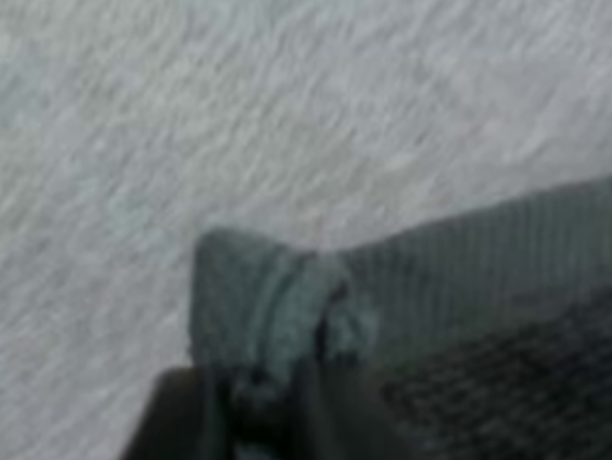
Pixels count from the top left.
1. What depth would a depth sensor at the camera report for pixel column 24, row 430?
around 0.287 meters
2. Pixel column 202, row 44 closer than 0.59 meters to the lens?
yes
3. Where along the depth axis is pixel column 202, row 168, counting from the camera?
around 0.294 meters
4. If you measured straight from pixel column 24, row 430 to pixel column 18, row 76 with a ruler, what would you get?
around 0.087 meters
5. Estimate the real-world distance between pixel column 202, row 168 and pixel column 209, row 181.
around 0.004 meters
